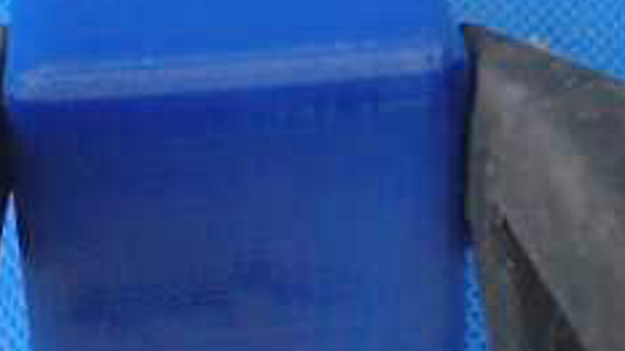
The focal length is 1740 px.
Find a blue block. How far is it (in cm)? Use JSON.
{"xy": [240, 71], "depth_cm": 13.8}
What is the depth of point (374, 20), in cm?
14.2
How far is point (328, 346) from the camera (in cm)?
14.8
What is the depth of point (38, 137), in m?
0.138
